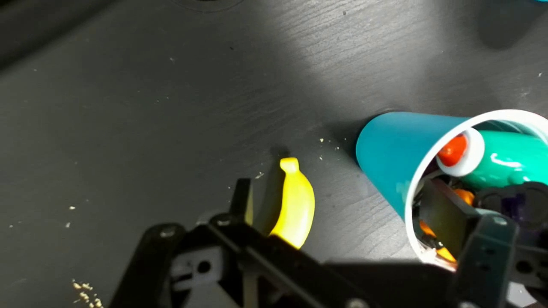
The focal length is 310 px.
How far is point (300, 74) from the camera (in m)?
0.259
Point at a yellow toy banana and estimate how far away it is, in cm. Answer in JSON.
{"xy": [293, 225], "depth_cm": 27.5}
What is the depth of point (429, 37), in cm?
26.1
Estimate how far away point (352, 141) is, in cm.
28.0
